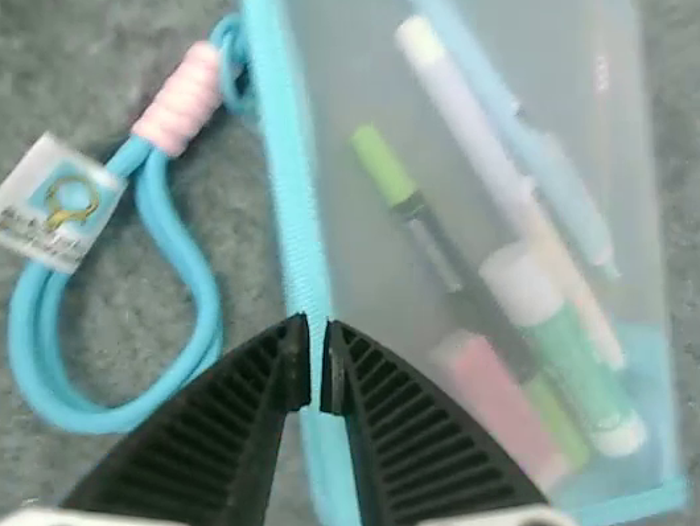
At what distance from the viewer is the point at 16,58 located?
16.3 centimetres

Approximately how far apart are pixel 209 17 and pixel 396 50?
58 mm

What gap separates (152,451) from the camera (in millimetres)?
90

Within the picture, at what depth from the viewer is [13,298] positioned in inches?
6.37

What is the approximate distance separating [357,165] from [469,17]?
6.8 cm

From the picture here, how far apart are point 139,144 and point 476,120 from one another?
4.10 inches

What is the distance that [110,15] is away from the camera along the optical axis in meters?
0.169

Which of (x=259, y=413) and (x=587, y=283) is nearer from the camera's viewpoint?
(x=259, y=413)

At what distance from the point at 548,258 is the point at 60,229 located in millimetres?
150

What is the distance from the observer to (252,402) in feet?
0.347

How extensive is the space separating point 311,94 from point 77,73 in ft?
0.215

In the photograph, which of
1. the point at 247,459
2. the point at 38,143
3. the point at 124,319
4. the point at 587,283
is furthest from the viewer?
the point at 587,283

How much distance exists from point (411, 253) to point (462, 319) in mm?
28

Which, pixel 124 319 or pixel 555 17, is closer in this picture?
pixel 124 319

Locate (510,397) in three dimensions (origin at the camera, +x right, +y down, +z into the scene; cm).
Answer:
(5.3, 4.4, 19.7)

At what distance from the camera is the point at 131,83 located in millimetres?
171

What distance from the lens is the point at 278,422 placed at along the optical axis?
11.2 cm

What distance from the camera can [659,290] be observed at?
226 mm

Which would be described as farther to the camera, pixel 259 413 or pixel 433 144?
pixel 433 144

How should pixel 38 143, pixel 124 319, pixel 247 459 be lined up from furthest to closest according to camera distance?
pixel 124 319 > pixel 38 143 > pixel 247 459

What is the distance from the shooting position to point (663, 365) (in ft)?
0.735

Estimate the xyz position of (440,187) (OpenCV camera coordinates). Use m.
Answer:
(0.029, -0.025, 0.191)

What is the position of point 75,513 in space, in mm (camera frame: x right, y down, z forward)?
(-34, 31, 77)
